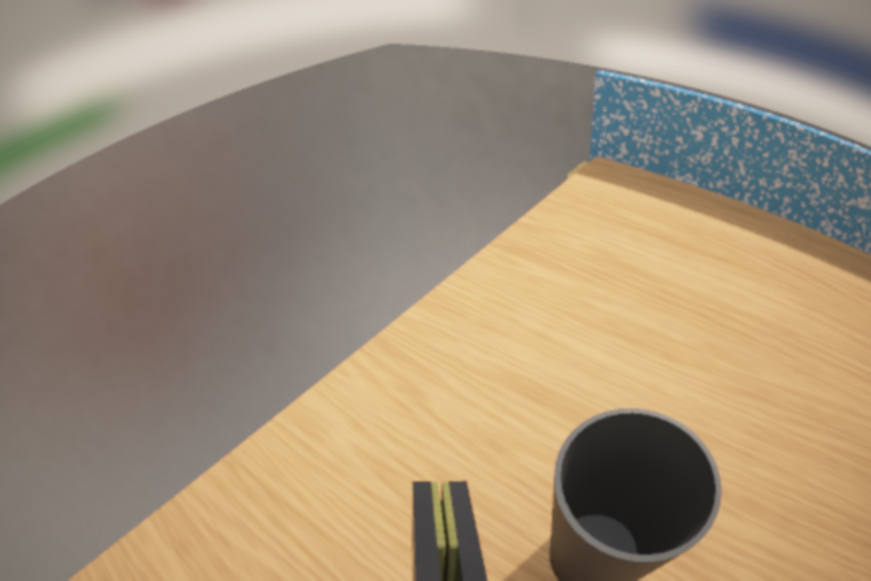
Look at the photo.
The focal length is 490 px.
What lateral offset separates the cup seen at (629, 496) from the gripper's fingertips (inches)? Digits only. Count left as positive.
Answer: -4.7
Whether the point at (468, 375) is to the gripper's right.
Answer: yes
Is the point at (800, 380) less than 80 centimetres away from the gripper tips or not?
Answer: yes
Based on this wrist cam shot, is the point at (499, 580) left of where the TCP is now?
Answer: no
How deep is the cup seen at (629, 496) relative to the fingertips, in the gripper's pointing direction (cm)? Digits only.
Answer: 10.2
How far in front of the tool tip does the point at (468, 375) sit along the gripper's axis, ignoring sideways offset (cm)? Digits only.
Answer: 24.0
